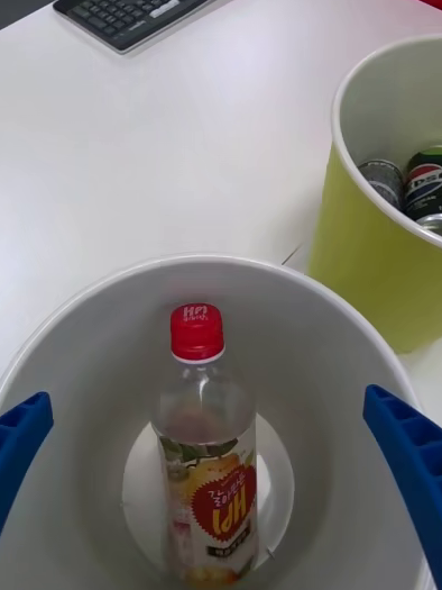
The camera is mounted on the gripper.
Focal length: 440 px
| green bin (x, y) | column 377, row 253 |
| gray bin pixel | column 325, row 354 |
